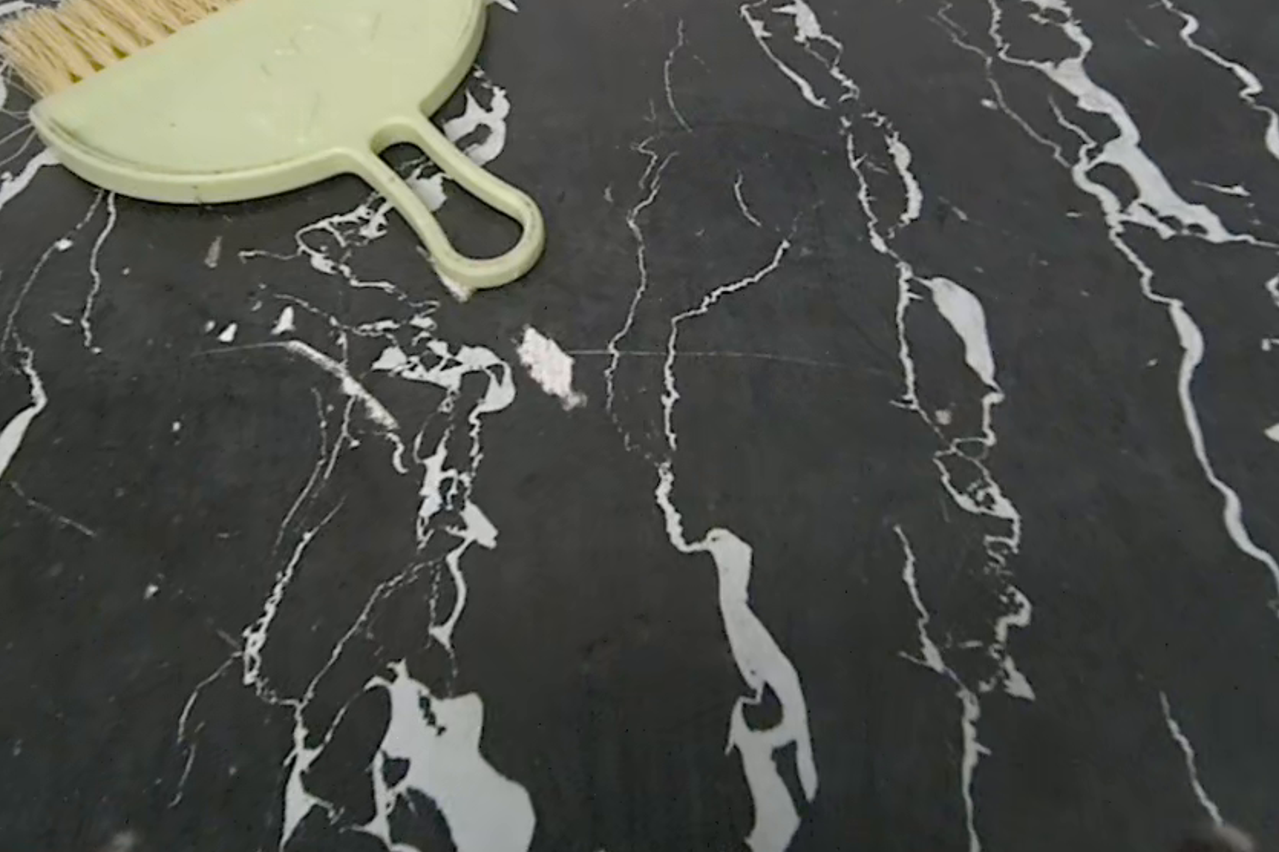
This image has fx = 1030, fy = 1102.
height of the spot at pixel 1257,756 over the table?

Measured up from the table, the spot at pixel 1257,756 is at 0 millimetres.

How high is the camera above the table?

The lens's height over the table is 172 millimetres.

